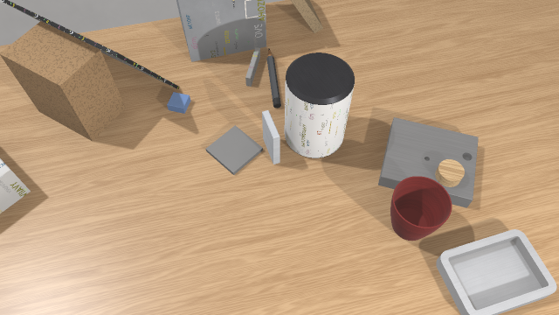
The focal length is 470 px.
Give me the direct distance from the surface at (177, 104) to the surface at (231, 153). 101 mm
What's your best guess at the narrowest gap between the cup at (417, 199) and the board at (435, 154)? 15 mm
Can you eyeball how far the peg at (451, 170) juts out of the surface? 13 mm
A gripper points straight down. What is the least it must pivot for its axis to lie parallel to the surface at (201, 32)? 0°
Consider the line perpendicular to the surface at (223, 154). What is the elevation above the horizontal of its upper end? 90°
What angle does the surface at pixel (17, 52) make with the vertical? 90°
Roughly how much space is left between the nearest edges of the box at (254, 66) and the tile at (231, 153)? 71 mm
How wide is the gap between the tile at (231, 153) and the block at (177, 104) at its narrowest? 64 mm
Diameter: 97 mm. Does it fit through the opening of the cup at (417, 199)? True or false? false
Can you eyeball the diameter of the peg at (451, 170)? 29 mm
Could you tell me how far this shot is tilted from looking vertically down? 33°
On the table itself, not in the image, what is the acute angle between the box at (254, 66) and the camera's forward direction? 11°
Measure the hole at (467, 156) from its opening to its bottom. 7 mm
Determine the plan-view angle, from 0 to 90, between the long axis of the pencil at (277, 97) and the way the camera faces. 7°
